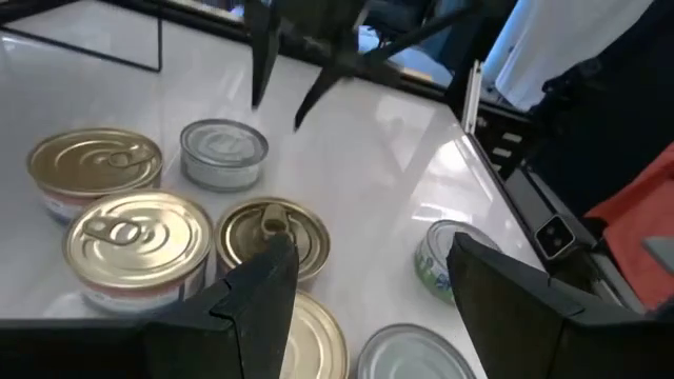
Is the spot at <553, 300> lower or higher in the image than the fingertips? In the image, the spot at <553, 300> appears lower than the fingertips.
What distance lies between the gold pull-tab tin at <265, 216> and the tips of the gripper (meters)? Distance is 0.175 meters.
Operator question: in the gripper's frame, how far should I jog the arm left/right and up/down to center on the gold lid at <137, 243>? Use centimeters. The in-plane displacement from the gripper axis to the gold lid at <137, 243> amounts to 14.1 centimeters to the left and 4.9 centimeters down.
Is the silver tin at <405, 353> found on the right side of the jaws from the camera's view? Yep.
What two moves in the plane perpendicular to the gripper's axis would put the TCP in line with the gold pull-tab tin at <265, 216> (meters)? Go 0.070 meters to the left and 0.054 meters down.
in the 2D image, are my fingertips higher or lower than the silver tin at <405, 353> In the 2D image, the fingertips appear higher than the silver tin at <405, 353>.
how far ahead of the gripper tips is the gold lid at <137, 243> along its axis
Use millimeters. Roughly 96 millimeters ahead of the tips.
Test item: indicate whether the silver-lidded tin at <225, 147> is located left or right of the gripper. left
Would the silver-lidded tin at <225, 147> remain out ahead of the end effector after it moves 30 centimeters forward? Nope.
